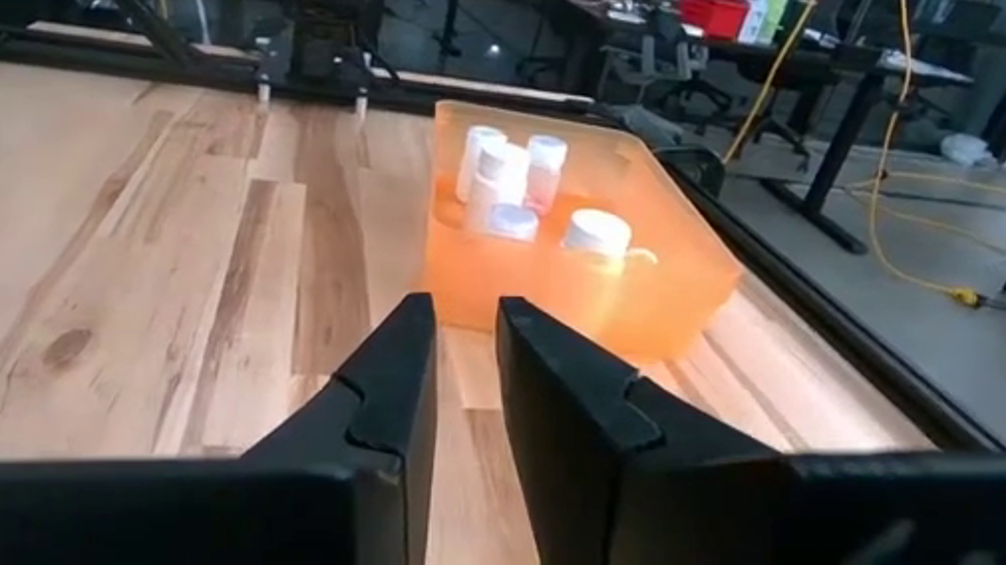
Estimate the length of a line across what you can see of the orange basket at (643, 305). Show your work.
Real span ≈ 23.3 cm
Opposite edges: (430, 209), (739, 267)
Span in pixels = sqrt((739 - 430)^2 + (267 - 209)^2) = 314 px
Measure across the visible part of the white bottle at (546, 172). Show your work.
Real span ≈ 6.8 cm
Opposite edges: (545, 214), (548, 136)
Span in pixels = sqrt((548 - 545)^2 + (214 - 136)^2) = 78 px
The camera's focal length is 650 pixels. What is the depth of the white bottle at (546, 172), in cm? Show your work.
Distance from the camera = focal length * real span / span in pixels = 650 * 6.8 / 78 = 56.7 cm
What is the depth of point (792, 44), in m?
2.581
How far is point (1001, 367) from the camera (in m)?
2.114
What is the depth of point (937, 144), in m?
4.025
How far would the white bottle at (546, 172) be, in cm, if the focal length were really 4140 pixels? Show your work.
Distance from the camera = focal length * real span / span in pixels = 4140 * 6.8 / 78 = 360.9 cm
